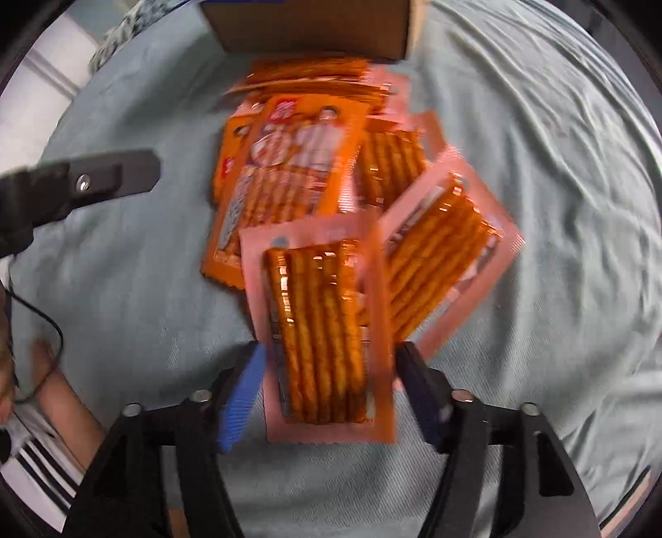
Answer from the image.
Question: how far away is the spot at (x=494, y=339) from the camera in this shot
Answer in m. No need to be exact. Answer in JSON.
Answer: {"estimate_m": 0.10}

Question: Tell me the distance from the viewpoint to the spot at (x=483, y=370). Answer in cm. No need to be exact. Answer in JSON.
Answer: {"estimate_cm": 10}

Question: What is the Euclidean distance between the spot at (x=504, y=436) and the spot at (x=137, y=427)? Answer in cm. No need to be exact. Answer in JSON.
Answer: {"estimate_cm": 12}

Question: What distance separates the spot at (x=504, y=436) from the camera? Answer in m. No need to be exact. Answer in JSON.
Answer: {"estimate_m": 0.06}

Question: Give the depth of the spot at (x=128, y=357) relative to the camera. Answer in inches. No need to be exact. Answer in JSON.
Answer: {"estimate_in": 5}

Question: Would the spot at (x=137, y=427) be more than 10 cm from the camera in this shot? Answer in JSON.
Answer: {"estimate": false}

